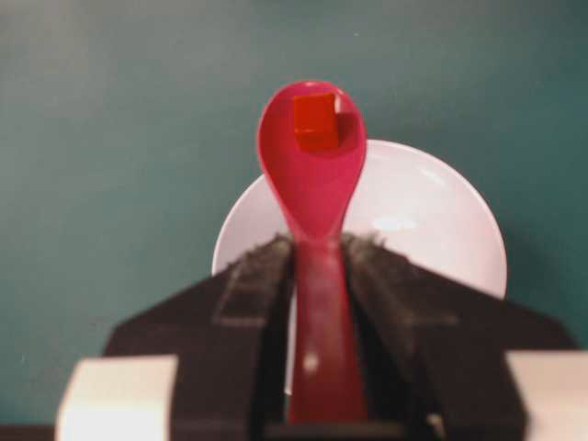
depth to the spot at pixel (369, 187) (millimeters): 367
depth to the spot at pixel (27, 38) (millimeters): 543
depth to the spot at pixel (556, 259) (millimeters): 365
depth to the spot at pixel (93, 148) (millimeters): 468
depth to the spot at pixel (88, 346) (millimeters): 388
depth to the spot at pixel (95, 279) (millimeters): 411
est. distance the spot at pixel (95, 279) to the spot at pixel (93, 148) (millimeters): 115
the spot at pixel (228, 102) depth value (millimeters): 468
